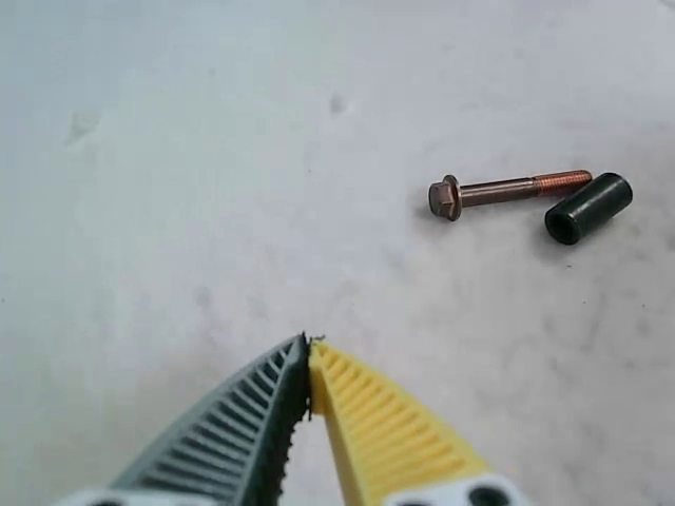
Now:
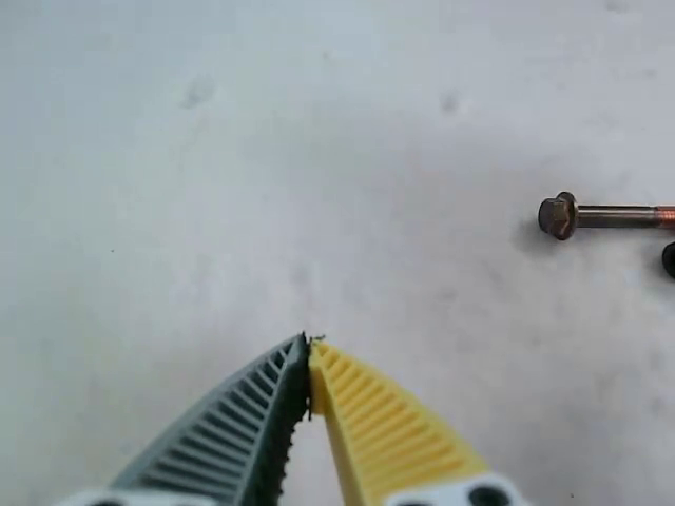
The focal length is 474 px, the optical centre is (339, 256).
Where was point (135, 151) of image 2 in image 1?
[28, 201]
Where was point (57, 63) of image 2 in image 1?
out of view
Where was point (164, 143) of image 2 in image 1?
[57, 189]
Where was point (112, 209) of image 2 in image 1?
[9, 264]
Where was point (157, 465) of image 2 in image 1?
on the gripper
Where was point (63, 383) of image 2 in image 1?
out of view
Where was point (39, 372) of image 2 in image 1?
out of view
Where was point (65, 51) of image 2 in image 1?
out of view
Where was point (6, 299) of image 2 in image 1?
out of view
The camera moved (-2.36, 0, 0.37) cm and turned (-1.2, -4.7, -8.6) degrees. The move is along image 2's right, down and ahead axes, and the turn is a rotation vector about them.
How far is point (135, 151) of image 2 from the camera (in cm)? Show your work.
Match in image 1: (28, 201)
Lens distortion: small
Corrected for the turn = (28, 201) rotated by (1.2, 4.7, 8.6) degrees = (91, 153)
Parallax in x = 91 - 135 = -44 px
Pixels from centre = 91 - 339 = -248 px
Depth = (focal length · move right - pixels from centre · move ahead) / parallax = (474 · (-2.36) - (-248) · 0.37) / (-44) = (-1118.64 - (-91.76)) / (-44) = -1026.88 / (-44) = 23.3 cm
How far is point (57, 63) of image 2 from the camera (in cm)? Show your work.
Match in image 1: out of view, so can't triangulate
Depth by eye ≈ 28.6 cm
